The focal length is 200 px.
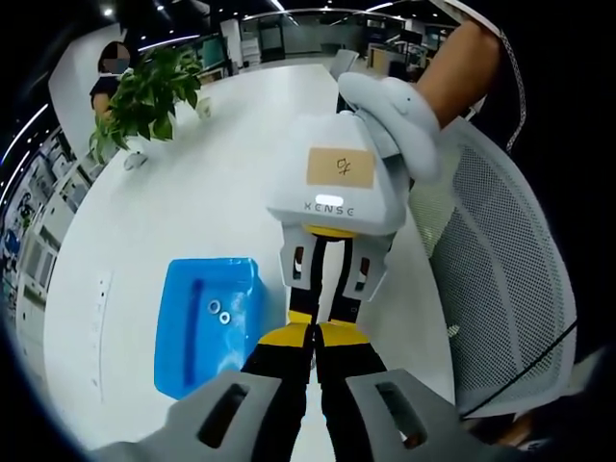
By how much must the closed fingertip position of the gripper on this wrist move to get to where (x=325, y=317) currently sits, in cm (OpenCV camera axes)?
(1.3, 3.9, 10.3)

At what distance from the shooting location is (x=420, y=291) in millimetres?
226

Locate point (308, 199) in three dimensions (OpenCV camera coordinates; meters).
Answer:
(-0.001, -0.012, 0.075)

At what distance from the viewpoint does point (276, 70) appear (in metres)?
1.072

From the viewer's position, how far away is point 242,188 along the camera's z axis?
1.144ft

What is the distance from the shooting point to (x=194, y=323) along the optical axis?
0.211 m

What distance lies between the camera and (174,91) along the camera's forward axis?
0.348m

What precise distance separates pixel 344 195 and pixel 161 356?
0.803 ft

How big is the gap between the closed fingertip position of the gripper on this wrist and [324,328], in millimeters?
14

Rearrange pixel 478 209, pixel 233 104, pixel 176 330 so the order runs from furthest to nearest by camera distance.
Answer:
pixel 233 104
pixel 478 209
pixel 176 330

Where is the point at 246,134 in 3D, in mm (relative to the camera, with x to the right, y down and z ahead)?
(-170, -257, 472)

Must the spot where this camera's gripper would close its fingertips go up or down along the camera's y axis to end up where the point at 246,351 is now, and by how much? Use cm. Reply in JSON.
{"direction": "down", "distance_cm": 5.1}

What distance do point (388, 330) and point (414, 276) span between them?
0.262ft

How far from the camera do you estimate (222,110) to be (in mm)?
627

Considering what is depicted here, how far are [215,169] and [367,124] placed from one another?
0.404 metres

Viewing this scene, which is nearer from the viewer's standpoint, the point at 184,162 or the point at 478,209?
the point at 478,209

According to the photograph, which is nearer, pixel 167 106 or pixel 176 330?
pixel 176 330

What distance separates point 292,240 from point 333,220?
3.10 inches

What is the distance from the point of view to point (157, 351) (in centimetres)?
14.4

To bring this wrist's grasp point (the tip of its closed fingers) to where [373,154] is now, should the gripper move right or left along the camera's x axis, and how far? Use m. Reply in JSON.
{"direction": "right", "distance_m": 0.020}

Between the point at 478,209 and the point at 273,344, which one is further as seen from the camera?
the point at 478,209

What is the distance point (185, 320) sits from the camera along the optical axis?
0.207 meters

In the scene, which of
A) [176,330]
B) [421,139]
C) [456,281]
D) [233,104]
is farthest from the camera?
[233,104]

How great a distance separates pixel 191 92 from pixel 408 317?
681mm

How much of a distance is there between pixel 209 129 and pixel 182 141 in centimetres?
9.8

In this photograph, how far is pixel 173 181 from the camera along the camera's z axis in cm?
38.7

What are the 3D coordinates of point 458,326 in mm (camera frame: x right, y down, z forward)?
(237, 153, 237)
